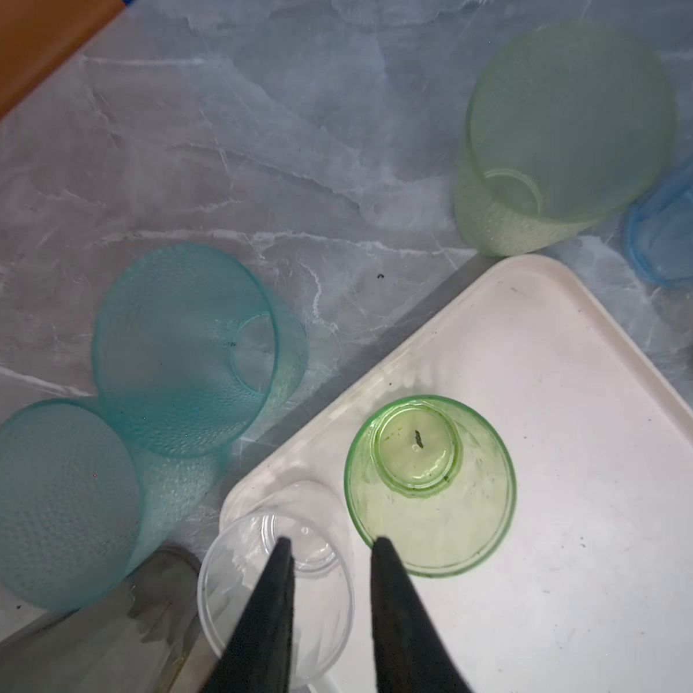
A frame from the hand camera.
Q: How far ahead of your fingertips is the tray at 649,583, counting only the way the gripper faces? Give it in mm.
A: approx. 78 millimetres
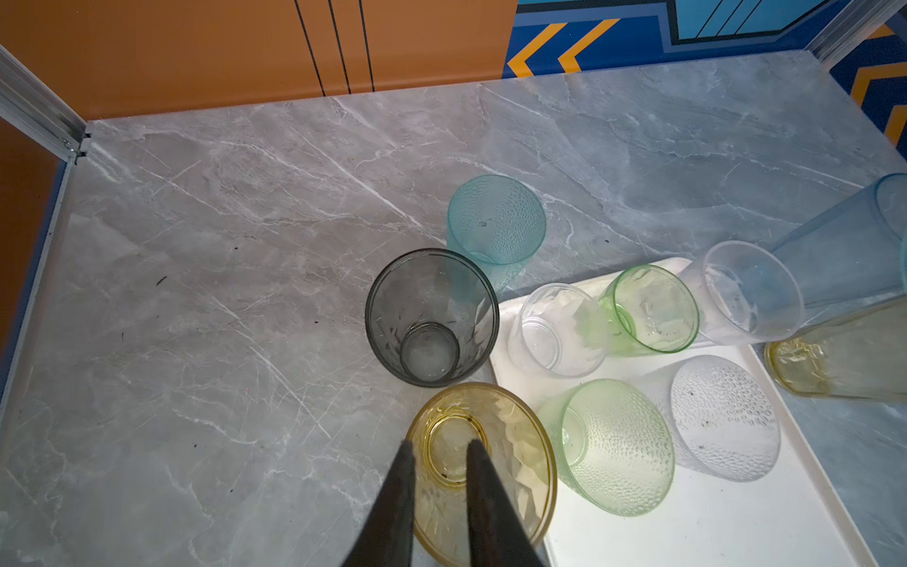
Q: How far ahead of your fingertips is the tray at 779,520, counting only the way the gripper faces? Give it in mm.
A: approx. 99 millimetres
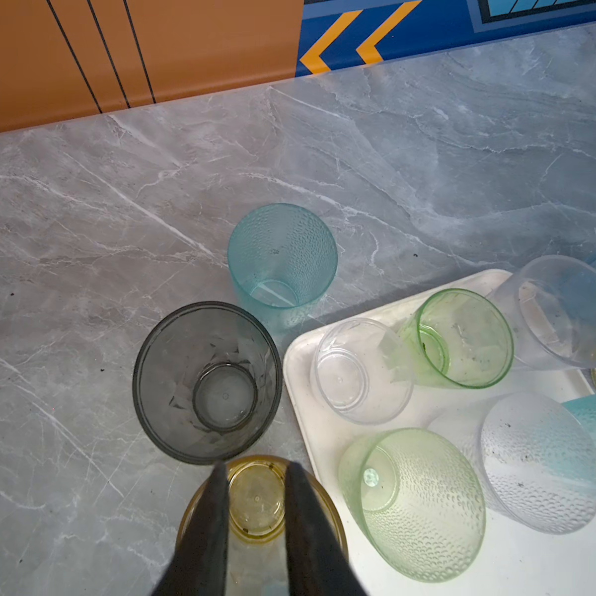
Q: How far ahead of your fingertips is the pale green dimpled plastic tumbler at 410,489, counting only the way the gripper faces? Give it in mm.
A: approx. 69 millimetres
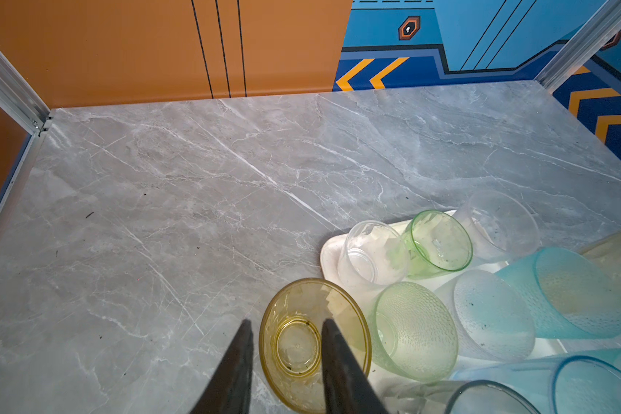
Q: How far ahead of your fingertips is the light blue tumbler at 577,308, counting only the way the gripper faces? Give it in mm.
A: approx. 94 millimetres
